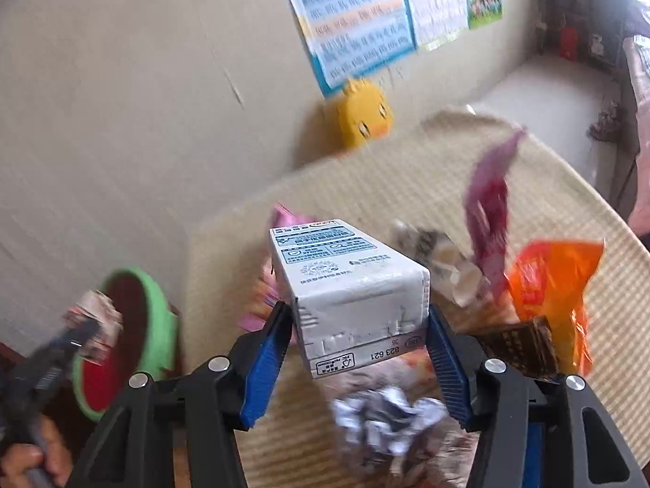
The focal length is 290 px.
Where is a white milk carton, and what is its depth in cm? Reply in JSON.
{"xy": [358, 298], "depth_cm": 9.8}
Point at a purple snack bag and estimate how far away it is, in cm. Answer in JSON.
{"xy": [486, 204], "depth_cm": 20.5}
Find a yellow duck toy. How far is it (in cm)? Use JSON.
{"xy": [366, 118], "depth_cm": 67.0}
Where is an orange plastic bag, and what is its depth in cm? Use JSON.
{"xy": [548, 277], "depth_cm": 16.6}
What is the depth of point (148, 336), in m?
0.26
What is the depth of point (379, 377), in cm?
19.0
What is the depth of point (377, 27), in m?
0.63
